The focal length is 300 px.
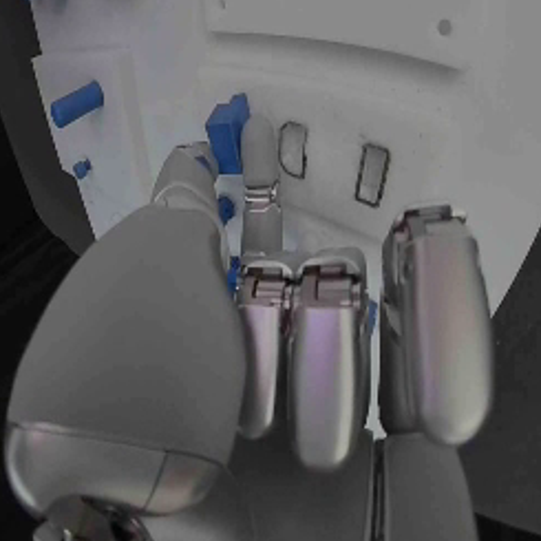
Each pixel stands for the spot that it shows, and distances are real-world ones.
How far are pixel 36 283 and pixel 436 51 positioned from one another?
116.7cm

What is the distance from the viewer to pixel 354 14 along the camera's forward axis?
9.1 centimetres

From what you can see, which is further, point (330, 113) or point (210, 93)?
point (210, 93)

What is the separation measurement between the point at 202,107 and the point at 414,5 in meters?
0.11

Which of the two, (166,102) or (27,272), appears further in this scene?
(27,272)

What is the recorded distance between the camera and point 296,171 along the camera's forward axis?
141 millimetres

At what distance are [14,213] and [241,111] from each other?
131.9cm

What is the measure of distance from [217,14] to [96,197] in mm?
222

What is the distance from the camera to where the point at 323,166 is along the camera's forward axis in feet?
0.43

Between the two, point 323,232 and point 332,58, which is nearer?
point 332,58

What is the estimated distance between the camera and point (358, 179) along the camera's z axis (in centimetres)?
12.6

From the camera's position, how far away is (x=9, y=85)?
266 mm

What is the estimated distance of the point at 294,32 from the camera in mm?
104

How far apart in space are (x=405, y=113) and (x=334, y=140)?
1.24 inches

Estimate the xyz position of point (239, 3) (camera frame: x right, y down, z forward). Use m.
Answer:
(-0.010, -0.090, 0.107)

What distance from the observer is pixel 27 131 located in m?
0.30

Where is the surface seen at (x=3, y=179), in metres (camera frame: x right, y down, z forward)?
(-1.020, -0.258, 0.833)

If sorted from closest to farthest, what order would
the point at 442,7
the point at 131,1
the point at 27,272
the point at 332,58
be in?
the point at 442,7, the point at 332,58, the point at 131,1, the point at 27,272

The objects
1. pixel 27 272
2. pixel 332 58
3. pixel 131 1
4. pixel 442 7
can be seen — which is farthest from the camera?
pixel 27 272

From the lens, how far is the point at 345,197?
13.6 cm

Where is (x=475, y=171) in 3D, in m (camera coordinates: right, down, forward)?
(0.085, -0.029, 0.107)

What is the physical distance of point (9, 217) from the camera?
923mm
